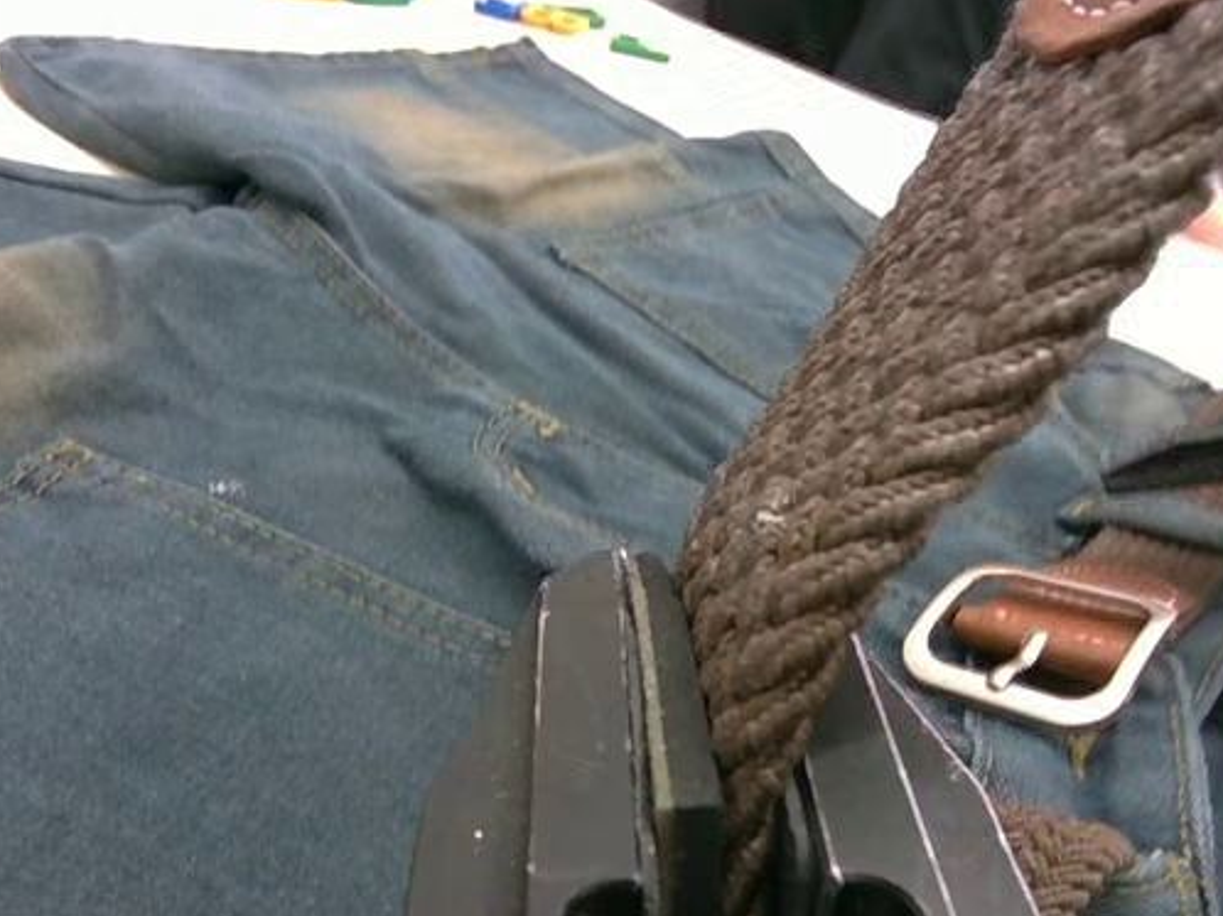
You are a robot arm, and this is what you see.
**Measure the width of the silver buckle at (990, 688) from the image. Answer in a sentence.**
The silver buckle at (990, 688) is roughly 47 millimetres across.

